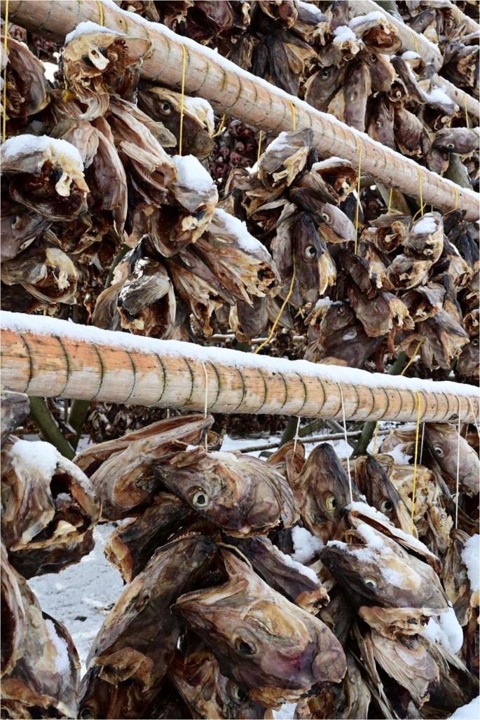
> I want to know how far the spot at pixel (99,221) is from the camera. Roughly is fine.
5ft.
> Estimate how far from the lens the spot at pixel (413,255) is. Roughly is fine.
7ft.
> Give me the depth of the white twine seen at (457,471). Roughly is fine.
6ft.
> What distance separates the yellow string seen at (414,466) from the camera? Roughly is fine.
6ft.
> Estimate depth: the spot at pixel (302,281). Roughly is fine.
6ft.
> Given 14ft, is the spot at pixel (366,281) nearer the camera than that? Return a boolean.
True
